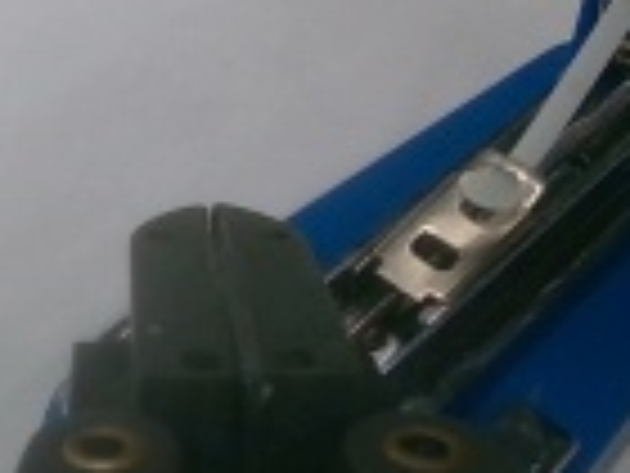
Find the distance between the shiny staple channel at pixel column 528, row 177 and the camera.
12.5 centimetres
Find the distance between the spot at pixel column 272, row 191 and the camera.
17.4 centimetres
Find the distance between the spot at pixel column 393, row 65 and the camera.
20.2 centimetres
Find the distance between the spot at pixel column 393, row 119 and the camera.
19.0 centimetres
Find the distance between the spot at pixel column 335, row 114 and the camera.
19.0 centimetres
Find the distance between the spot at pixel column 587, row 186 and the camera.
14.0 centimetres
